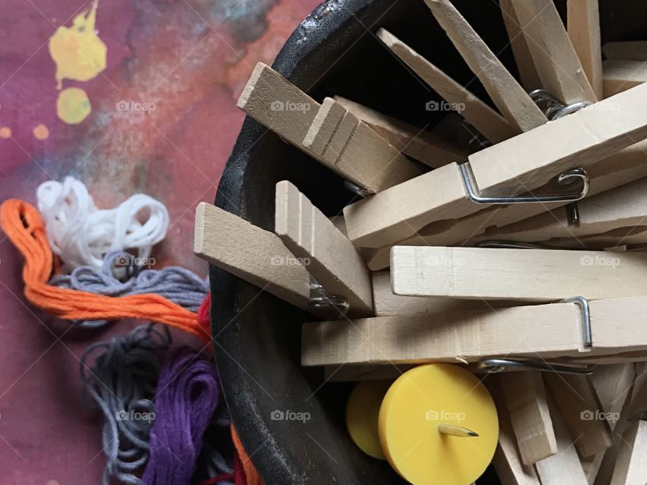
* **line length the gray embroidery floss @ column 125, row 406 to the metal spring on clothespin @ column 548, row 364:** 10.2 cm
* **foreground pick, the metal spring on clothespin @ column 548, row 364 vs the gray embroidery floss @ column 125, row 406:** The metal spring on clothespin
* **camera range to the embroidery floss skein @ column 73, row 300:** 30.7 cm
